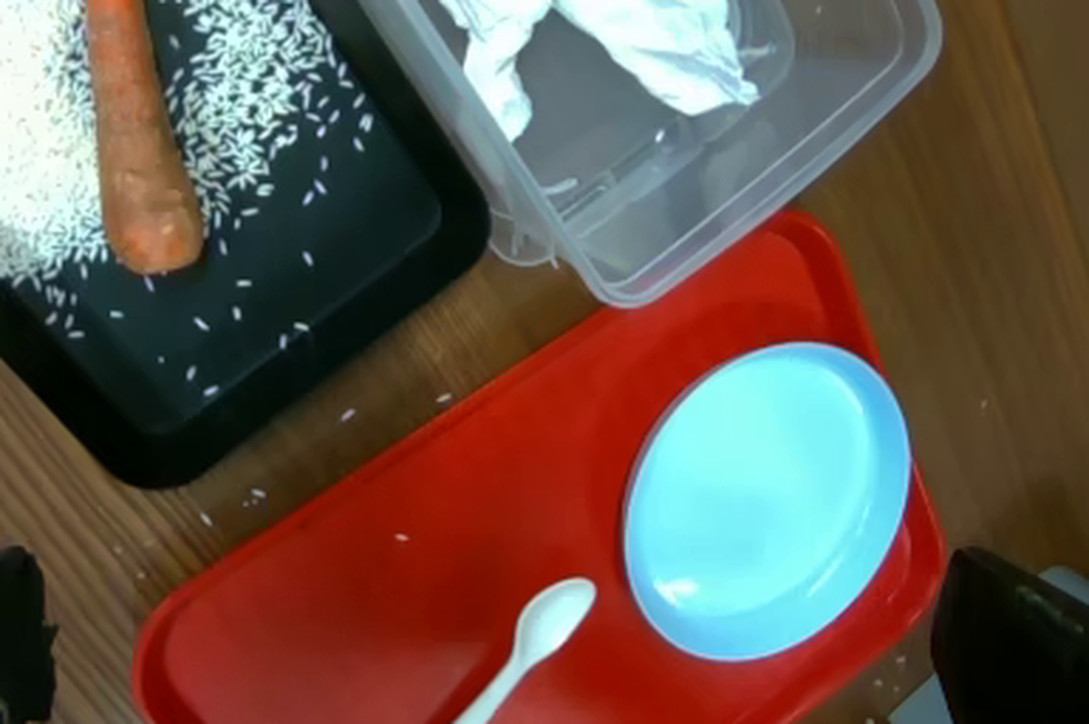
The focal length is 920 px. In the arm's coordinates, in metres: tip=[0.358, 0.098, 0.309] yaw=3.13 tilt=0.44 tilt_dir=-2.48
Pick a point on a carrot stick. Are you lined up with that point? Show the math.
Carrot stick: at (151, 222)
Going straight down, the gripper lands at: (238, 216)
Error right in the image ≈ -0.034 m
Error up in the image ≈ 0.005 m
Image right, in the arm's axes = (cos(yaw), sin(yaw)) = (cos(3.13), sin(3.13)) = (-1.000, 0.012)
Image up, in the arm's axes = (-sin(yaw), cos(yaw)) = (-0.012, -1.000)
Move = error right · image right + error up · image up = -0.034 · (-1.000, 0.012) + 0.005 · (-0.012, -1.000) = (0.034, -0.005) m
Goal = tip + move = (0.358, 0.098) + (0.034, -0.005) = (0.392, 0.093) m
Distance to move = √(0.034² + (-0.005)²) = 0.034 m
Lined up (within 0.02 m)? 0.034 ≥ 0.02, so no
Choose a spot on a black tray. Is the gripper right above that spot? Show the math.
Black tray: at (403, 216)
Going straight down, the gripper lands at: (238, 216)
Error right in the image ≈ 0.072 m
Error up in the image ≈ -0.002 m
Image right, in the arm's axes = (cos(yaw), sin(yaw)) = (cos(3.13), sin(3.13)) = (-1.000, 0.012)
Image up, in the arm's axes = (-sin(yaw), cos(yaw)) = (-0.012, -1.000)
Move = error right · image right + error up · image up = 0.072 · (-1.000, 0.012) + (-0.002) · (-0.012, -1.000) = (-0.072, 0.003) m
Goal = tip + move = (0.358, 0.098) + (-0.072, 0.003) = (0.286, 0.101) m
Distance to move = √((-0.072)² + 0.003²) = 0.072 m
Lined up (within 0.02 m)? 0.072 ≥ 0.02, so no
